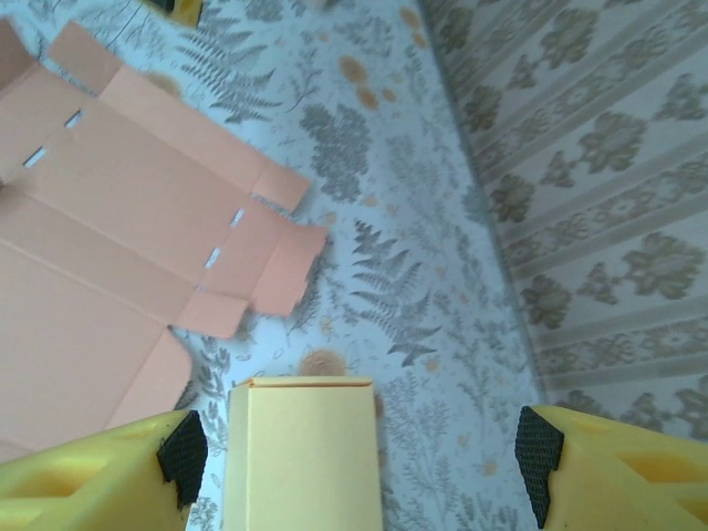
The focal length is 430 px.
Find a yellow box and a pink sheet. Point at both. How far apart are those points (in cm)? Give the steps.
Yellow box: pixel (304, 465), depth ~ 30.0 cm
Pink sheet: pixel (100, 254), depth ~ 31.5 cm
Gap across the image ~ 21.2 cm
Depth gap = 31.5 - 30.0 = 1.5 cm
Straight-line distance = sqrt(gap across the image**2 + depth gap**2) = sqrt(21.2**2 + 1.5**2) = 21.3 cm
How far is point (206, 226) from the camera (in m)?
0.365
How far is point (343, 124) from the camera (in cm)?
48.8
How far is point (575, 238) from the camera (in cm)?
49.8
